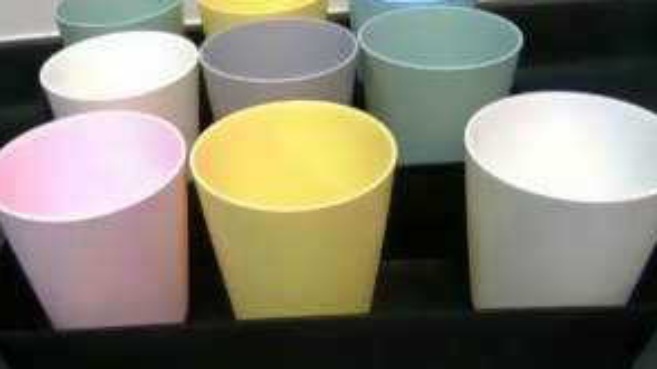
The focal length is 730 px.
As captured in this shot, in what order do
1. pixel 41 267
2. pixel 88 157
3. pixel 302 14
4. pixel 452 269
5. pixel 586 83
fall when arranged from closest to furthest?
pixel 41 267
pixel 88 157
pixel 452 269
pixel 302 14
pixel 586 83

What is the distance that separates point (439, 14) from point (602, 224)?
167 millimetres

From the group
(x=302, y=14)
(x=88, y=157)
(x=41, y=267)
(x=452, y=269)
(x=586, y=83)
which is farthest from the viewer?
(x=586, y=83)

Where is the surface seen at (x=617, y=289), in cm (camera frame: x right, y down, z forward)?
(10.0, 3.7, 26.5)

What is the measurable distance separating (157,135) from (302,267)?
0.08m

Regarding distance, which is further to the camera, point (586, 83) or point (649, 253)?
point (586, 83)

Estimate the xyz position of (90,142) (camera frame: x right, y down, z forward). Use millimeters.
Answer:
(-97, -17, 287)

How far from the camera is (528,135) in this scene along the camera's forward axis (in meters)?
0.29

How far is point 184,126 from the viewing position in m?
0.34

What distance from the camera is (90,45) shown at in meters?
0.36

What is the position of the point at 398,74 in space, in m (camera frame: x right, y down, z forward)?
(0.030, -0.049, 0.327)

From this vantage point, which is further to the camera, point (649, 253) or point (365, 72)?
point (365, 72)

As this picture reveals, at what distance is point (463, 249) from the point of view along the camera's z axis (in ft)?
1.14

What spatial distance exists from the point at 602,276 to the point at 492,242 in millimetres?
37

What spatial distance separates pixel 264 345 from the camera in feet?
0.87

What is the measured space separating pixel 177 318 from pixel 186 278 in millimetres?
17

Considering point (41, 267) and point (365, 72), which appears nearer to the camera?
point (41, 267)

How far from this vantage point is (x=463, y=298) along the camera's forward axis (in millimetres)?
326

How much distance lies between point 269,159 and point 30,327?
123 millimetres

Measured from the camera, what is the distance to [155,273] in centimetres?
26.5

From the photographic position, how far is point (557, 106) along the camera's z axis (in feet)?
0.93

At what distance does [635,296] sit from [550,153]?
62 millimetres

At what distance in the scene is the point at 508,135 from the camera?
0.938ft
